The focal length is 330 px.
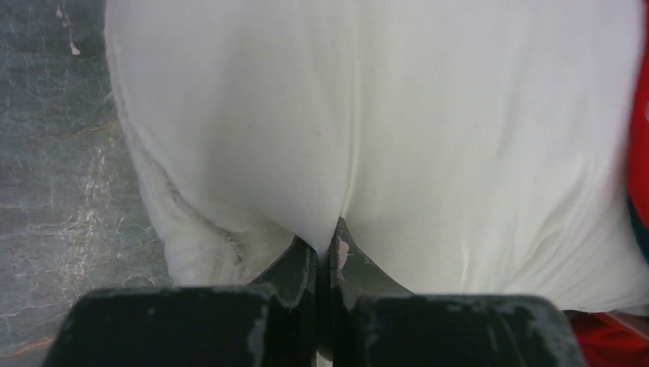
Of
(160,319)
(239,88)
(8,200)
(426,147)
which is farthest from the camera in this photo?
(8,200)

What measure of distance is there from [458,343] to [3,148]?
311mm

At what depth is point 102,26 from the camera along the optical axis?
0.787 ft

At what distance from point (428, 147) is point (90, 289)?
278mm

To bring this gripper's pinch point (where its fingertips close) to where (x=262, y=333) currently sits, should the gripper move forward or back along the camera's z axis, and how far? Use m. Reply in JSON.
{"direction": "back", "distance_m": 0.115}

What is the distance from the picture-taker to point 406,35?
0.179m

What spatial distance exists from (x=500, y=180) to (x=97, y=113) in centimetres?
28.9

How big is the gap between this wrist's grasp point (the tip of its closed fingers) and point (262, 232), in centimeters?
3.7

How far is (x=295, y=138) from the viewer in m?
0.163

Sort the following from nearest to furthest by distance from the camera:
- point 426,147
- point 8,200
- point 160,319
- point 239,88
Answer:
point 160,319 → point 239,88 → point 426,147 → point 8,200

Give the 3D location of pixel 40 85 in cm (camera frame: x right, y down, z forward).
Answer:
(-20.3, -7.0, 23.1)

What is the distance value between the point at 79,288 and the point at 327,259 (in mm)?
259

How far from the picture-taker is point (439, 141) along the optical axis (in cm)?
19.2

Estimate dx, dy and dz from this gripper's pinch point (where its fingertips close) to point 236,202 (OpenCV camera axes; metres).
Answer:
(-0.045, -0.010, 0.017)

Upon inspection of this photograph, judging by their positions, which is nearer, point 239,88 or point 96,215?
point 239,88

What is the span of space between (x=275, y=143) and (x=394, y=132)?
0.067 meters

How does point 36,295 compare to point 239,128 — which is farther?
point 36,295

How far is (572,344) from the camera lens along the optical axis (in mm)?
31

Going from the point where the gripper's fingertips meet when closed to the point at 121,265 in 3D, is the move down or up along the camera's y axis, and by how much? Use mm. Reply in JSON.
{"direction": "down", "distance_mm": 48}

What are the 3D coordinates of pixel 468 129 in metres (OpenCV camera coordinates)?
(0.083, -0.033, 0.196)

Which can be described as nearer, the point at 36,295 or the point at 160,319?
the point at 160,319

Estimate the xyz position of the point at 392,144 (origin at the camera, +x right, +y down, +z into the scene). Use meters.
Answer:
(0.035, -0.022, 0.185)

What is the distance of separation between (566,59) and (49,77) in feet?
1.146

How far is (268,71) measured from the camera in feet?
0.524

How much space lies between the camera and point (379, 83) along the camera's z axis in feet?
0.583

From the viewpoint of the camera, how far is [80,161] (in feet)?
0.808

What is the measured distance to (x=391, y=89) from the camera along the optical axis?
0.180 meters
